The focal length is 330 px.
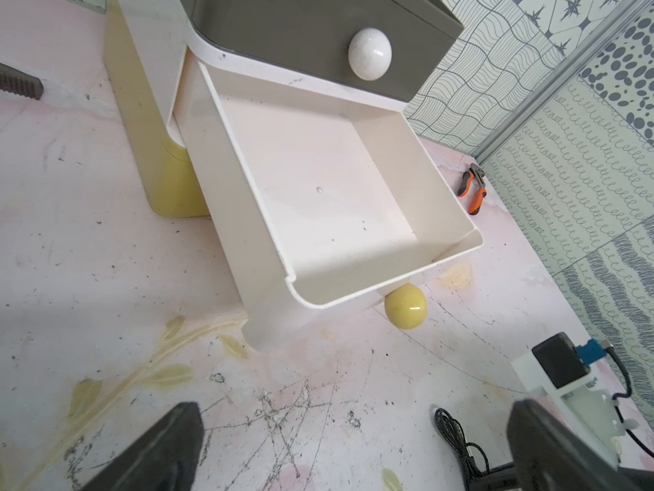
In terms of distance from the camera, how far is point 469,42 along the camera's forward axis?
569 millimetres

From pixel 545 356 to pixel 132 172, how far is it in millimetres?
362

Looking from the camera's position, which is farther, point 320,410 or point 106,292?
point 320,410

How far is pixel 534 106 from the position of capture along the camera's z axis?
72.9 cm

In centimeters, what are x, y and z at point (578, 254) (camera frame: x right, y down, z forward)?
(54.8, 1.8, 66.4)

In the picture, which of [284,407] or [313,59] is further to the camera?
[284,407]

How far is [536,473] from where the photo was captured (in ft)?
0.270

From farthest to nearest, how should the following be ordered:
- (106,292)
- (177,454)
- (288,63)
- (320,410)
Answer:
(320,410)
(106,292)
(288,63)
(177,454)

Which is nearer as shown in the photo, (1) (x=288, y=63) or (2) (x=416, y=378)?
(1) (x=288, y=63)

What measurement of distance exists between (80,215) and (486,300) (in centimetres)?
47.0

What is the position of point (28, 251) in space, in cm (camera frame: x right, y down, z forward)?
(-18.5, 0.3, 22.2)

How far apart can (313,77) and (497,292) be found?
1.390ft

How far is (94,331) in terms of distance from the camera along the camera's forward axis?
0.216m

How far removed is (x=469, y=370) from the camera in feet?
1.193

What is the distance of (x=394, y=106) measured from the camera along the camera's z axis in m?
0.289

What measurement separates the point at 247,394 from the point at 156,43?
231 millimetres

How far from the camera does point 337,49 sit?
21.0cm

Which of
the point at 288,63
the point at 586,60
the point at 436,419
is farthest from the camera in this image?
the point at 586,60

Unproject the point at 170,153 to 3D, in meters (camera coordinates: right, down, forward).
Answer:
(-0.106, -0.060, 0.233)

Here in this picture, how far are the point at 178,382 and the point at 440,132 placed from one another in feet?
2.344

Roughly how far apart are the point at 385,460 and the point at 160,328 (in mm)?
193

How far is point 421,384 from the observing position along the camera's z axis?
0.319 m

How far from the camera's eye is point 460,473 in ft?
0.941
